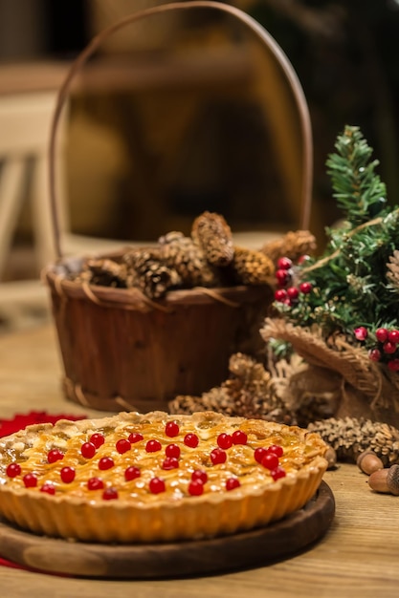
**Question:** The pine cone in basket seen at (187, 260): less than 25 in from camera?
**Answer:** No.

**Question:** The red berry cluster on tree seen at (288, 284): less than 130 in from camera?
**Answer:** Yes.

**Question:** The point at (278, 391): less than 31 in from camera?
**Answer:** No.

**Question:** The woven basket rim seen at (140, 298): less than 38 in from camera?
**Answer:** No.

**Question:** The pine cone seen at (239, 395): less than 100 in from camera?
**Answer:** Yes.

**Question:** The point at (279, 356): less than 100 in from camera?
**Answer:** Yes.

